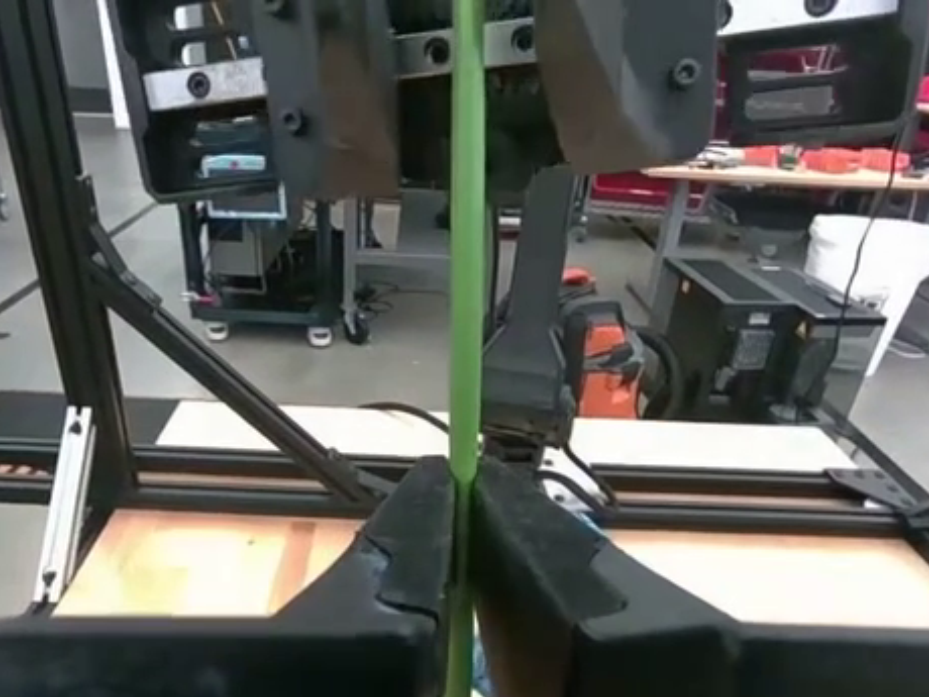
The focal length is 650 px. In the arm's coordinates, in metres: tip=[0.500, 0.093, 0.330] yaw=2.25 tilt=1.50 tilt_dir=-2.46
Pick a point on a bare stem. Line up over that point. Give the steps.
Bare stem: pixel (459, 455)
Spot straight below the gripper: (464, 477)
Offset right in the image ~ -0.001 m
Offset up in the image ~ 0.001 m
Image right, in the arm's axes = (cos(yaw), sin(yaw)) = (cos(2.25), sin(2.25)) = (-0.628, 0.778)
Image up, in the arm's axes = (-sin(yaw), cos(yaw)) = (-0.778, -0.628)
Move = offset right * image right + offset up * image up = -0.001 * (-0.628, 0.778) + 0.001 * (-0.778, -0.628) = (0.000, -0.001) m
Target = tip + move = (0.500, 0.093) + (0.000, -0.001) = (0.500, 0.092) m
Length of the move = sqrt(0.000**2 + (-0.001)**2) = 0.001 m
Lined up before the move (within 0.02 m)? 0.001 < 0.02, so yes
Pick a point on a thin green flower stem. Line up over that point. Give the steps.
Thin green flower stem: pixel (463, 241)
Spot straight below the gripper: (464, 477)
Offset right in the image ~ 0.000 m
Offset up in the image ~ 0.011 m
Image right, in the arm's axes = (cos(yaw), sin(yaw)) = (cos(2.25), sin(2.25)) = (-0.628, 0.778)
Image up, in the arm's axes = (-sin(yaw), cos(yaw)) = (-0.778, -0.628)
Move = offset right * image right + offset up * image up = 0.000 * (-0.628, 0.778) + 0.011 * (-0.778, -0.628) = (-0.009, -0.007) m
Target = tip + move = (0.500, 0.093) + (-0.009, -0.007) = (0.491, 0.086) m
Length of the move = sqrt((-0.009)**2 + (-0.007)**2) = 0.011 m
Lined up before the move (within 0.02 m)? 0.011 < 0.02, so yes
